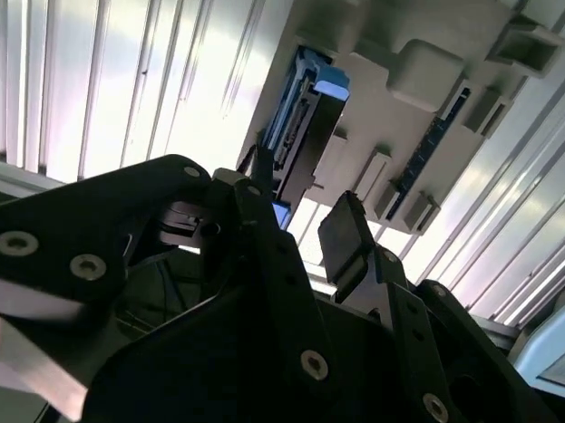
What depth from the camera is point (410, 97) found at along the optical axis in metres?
0.19

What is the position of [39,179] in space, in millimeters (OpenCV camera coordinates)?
(-254, -33, 370)

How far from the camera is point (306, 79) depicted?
18.3cm

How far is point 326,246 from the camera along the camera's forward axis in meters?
0.15

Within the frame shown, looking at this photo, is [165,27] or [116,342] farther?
[165,27]

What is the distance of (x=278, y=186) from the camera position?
0.20m

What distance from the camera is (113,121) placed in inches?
13.47

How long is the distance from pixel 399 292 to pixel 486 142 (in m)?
0.32

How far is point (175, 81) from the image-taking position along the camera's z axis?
324mm

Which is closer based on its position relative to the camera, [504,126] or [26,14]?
[26,14]

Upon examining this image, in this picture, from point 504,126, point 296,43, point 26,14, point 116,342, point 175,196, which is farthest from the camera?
point 504,126

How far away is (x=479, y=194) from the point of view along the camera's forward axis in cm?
37.7

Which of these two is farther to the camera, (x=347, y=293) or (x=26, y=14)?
(x=26, y=14)

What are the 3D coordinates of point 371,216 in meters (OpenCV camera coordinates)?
(0.093, 0.006, 0.377)

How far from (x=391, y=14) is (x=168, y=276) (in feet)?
3.96

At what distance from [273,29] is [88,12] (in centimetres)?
15.6

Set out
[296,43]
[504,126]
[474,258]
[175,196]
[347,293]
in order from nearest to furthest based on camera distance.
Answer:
[175,196] < [347,293] < [296,43] < [504,126] < [474,258]

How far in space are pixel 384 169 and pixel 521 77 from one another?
0.463 feet

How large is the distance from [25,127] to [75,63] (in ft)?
0.29

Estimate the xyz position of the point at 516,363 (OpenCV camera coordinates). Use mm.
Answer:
(291, 190, 446)

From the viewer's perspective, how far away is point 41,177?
1.208ft

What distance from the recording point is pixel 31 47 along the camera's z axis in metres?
0.31

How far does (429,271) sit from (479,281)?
0.212ft
